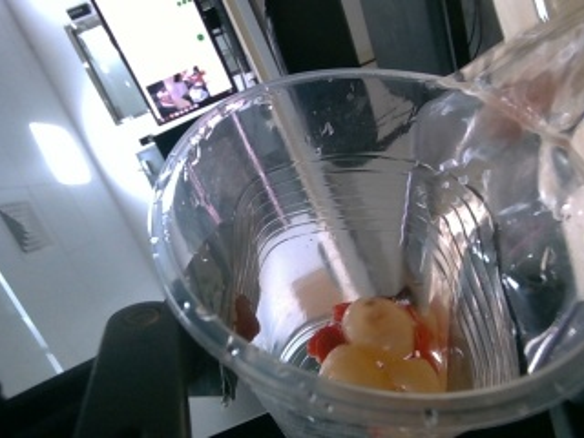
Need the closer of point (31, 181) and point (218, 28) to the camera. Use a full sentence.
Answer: Of point (31, 181) and point (218, 28), the camera is closer to point (218, 28).
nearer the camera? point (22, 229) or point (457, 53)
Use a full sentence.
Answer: From the camera's viewpoint, the closer of point (22, 229) and point (457, 53) is point (457, 53).
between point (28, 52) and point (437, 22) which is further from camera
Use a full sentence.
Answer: In this photo, of point (28, 52) and point (437, 22), the more distant one is point (28, 52).
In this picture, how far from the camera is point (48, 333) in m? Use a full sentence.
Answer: In camera coordinates, point (48, 333) has a depth of 3.23 meters.
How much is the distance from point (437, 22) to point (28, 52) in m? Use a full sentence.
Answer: A straight line from point (437, 22) to point (28, 52) would be 3.36 meters long.
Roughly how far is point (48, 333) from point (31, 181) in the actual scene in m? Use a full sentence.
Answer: The direct distance between point (48, 333) and point (31, 181) works out to 1.20 meters.
